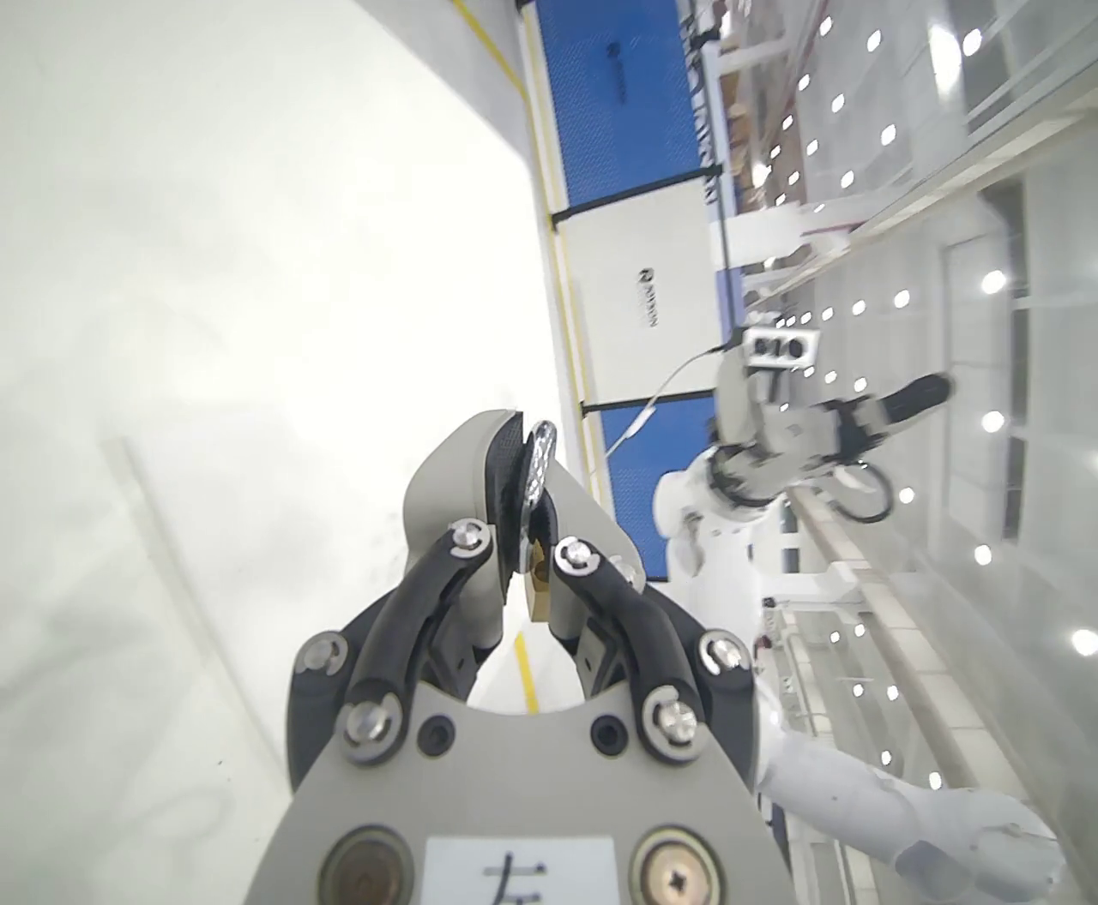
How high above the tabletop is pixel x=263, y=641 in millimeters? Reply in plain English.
Relative to the tabletop, the height of pixel x=263, y=641 is 0mm.

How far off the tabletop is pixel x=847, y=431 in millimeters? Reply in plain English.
Pixel x=847, y=431 is 305mm above the tabletop.

